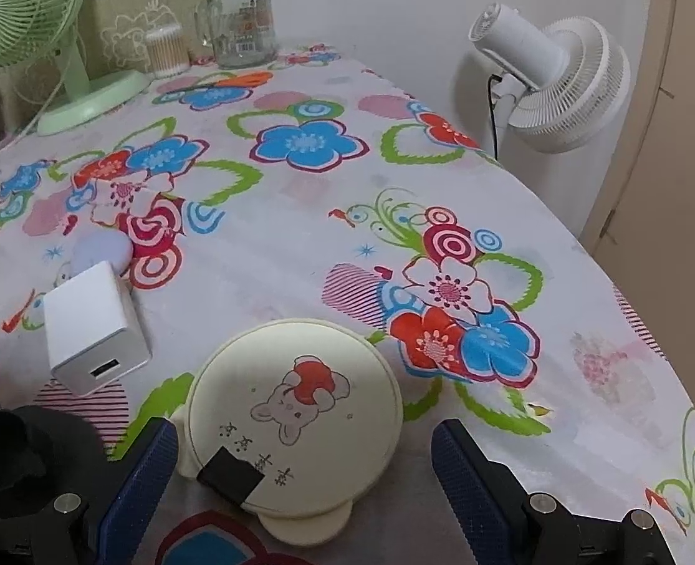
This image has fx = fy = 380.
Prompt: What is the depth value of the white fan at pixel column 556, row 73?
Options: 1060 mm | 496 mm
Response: 496 mm

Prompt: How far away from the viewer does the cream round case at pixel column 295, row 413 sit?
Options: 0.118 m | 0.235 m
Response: 0.118 m

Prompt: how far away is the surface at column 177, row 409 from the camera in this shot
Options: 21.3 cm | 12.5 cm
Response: 12.5 cm

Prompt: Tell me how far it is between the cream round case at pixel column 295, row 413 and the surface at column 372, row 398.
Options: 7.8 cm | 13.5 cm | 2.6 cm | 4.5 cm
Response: 2.6 cm

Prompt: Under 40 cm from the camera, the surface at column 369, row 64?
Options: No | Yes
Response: No

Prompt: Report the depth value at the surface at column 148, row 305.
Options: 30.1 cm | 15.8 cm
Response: 15.8 cm

